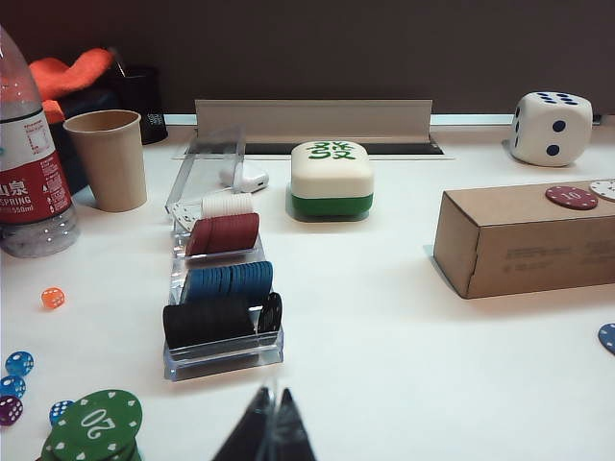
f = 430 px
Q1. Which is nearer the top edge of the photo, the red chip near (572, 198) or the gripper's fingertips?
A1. the red chip near (572, 198)

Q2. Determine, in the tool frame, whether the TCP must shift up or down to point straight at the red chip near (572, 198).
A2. down

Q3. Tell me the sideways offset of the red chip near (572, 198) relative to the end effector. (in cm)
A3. 21 cm right

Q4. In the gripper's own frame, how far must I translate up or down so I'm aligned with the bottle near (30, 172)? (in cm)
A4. 5 cm down

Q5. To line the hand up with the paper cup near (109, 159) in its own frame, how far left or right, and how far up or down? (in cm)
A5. 20 cm left, 7 cm down

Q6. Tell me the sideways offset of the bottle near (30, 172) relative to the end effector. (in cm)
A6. 23 cm left

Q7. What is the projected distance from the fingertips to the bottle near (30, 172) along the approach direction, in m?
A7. 0.28 m

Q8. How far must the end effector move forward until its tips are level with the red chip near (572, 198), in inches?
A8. 10 in

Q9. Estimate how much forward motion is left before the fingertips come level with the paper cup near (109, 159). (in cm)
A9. 36 cm

